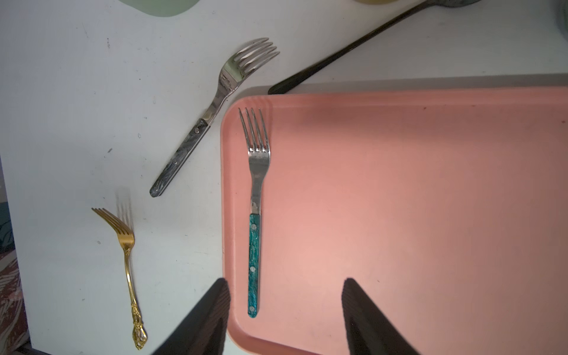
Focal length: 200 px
(1) If this image were a map with north pointing up, which of the spoon at 293,82 or the teal-handled fork at 257,142 would lie further north?
Solution: The spoon
(2) If objects were handed over in order from the top of the image to the bottom, which of the spoon at 293,82 or the teal-handled fork at 257,142 would be handed over last?
Solution: The teal-handled fork
